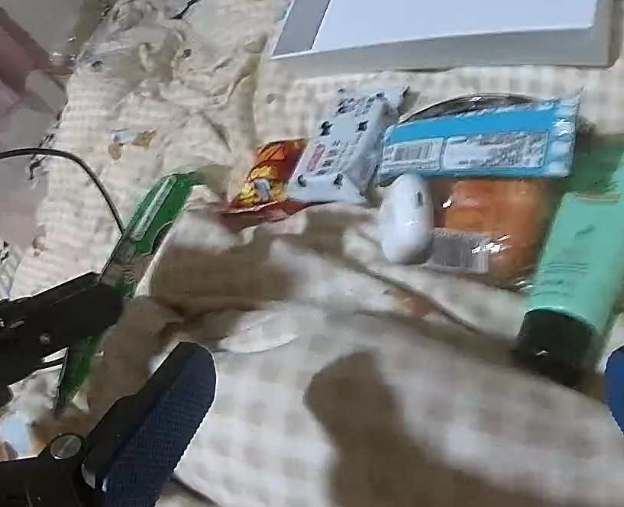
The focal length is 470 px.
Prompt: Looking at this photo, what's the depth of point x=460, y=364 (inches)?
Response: 5.7 in

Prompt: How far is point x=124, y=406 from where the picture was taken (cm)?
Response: 8.8 cm

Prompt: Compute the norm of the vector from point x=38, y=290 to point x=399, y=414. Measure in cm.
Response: 58.9 cm

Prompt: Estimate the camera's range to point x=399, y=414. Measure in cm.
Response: 13.0 cm

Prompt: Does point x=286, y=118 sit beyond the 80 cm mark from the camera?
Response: no

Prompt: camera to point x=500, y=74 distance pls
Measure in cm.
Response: 25.8 cm

